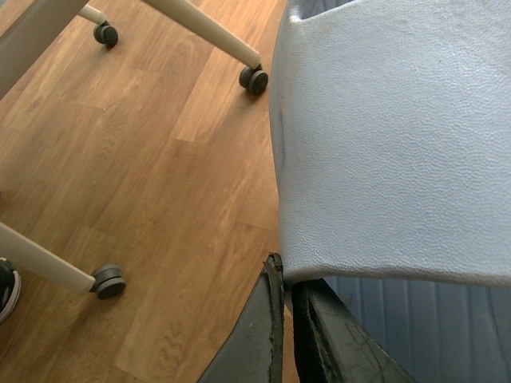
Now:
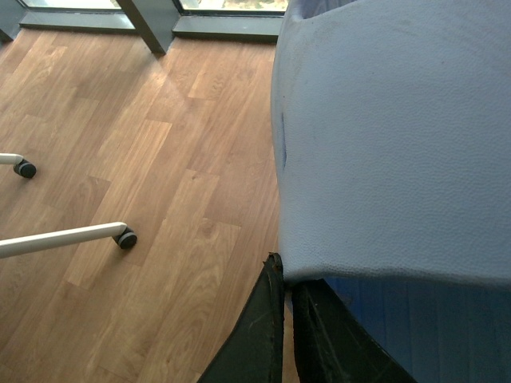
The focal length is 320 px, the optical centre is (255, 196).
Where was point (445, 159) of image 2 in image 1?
moved
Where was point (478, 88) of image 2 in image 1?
moved
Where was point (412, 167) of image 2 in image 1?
moved
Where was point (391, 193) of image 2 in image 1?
moved
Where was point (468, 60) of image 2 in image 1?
moved
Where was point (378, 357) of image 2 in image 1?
on the gripper
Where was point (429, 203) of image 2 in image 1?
moved
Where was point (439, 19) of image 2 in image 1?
moved
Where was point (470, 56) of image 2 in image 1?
moved
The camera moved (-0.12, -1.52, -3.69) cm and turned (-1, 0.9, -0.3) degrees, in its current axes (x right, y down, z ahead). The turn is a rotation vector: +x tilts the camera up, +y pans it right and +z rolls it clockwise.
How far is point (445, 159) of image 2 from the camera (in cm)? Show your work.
Match in image 1: it moved, so can't triangulate
Depth by eye ≈ 6.5 cm
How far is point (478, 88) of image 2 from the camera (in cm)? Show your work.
Match in image 1: it moved, so can't triangulate
Depth by eye ≈ 6.8 cm
